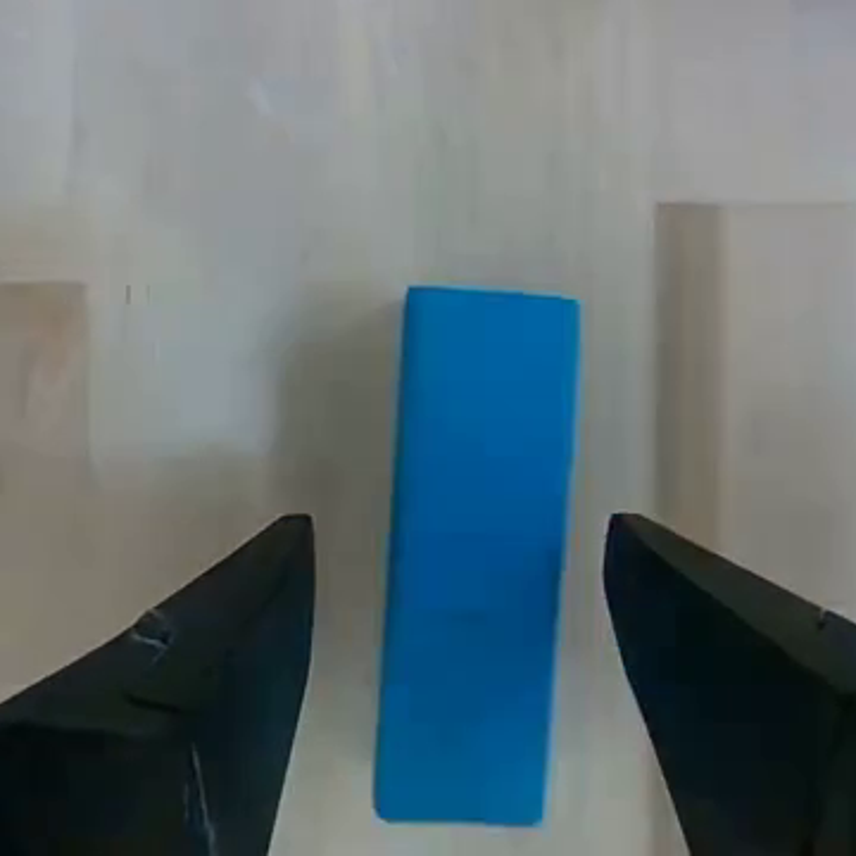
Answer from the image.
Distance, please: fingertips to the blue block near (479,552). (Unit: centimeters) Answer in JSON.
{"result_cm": 0.7}
